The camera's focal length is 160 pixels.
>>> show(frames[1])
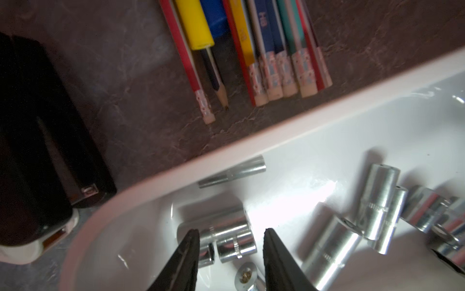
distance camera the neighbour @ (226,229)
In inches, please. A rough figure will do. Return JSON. {"estimate_in": 4}
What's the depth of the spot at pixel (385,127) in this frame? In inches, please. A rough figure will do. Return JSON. {"estimate_in": 4}
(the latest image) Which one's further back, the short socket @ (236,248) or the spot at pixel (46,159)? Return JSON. {"estimate": "short socket @ (236,248)"}
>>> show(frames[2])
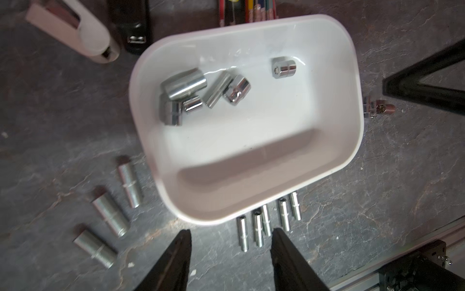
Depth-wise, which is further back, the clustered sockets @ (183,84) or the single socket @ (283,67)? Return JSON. {"estimate": "single socket"}
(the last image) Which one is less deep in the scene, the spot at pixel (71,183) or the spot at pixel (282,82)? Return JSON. {"estimate": "spot at pixel (71,183)"}
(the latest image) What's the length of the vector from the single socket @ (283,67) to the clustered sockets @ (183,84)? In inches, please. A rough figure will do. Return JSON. {"estimate_in": 5}
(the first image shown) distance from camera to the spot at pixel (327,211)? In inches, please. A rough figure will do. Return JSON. {"estimate_in": 5}
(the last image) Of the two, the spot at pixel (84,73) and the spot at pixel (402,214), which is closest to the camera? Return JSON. {"estimate": "spot at pixel (84,73)"}
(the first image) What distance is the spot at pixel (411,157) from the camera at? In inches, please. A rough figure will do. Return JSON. {"estimate_in": 5}
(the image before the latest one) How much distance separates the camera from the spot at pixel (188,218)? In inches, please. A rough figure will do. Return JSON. {"estimate_in": 5}
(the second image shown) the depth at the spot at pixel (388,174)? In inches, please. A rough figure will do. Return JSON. {"estimate_in": 13}
